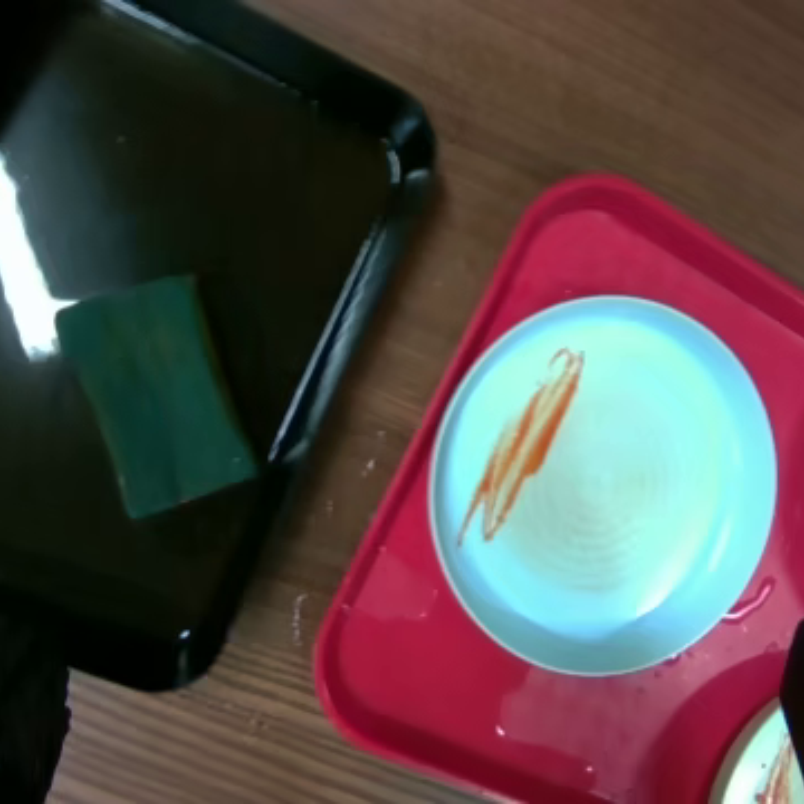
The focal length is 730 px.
the green sponge maximum length	3.4 in
the green sponge grip opening	2.0 in
the green sponge camera range	11.4 in
the deep black tray camera range	12.5 in
measured distance the green sponge located at [137, 347] to the deep black tray located at [137, 144]	3.8 in
